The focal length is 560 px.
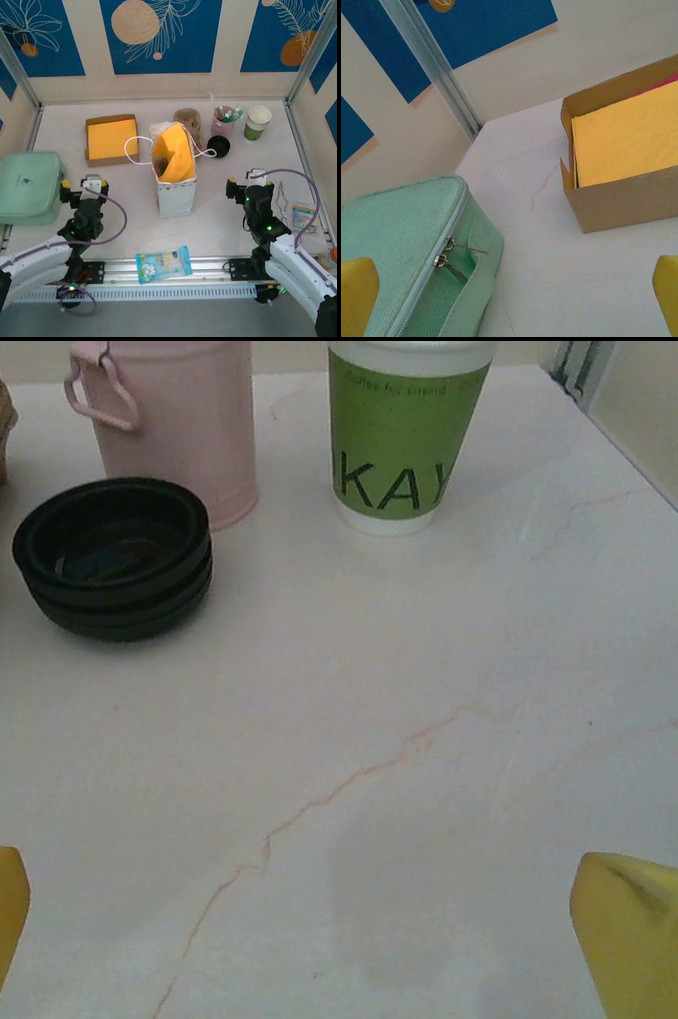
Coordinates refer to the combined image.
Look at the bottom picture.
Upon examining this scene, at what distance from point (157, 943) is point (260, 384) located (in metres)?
0.435

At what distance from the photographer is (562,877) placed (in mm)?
206

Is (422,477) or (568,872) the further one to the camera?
(422,477)

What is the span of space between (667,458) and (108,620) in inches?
17.40

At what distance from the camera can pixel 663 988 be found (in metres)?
0.077

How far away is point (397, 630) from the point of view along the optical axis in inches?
11.05

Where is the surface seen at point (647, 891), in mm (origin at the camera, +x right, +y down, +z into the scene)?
(43, 29, 80)

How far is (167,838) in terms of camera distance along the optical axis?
202mm

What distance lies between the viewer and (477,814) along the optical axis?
0.718ft

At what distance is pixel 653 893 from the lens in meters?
0.079

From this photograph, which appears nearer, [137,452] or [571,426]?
[137,452]

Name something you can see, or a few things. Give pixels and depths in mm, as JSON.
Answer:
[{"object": "pink cup", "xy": [172, 419], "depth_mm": 266}]

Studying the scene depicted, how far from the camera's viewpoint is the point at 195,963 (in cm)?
17.7

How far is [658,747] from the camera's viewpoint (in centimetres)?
24.6

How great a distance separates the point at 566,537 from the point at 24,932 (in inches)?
13.22

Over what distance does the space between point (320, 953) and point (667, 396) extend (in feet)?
1.608

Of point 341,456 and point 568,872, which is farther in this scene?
point 341,456

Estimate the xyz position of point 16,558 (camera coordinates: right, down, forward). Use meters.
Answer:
(-0.143, -0.054, 0.235)
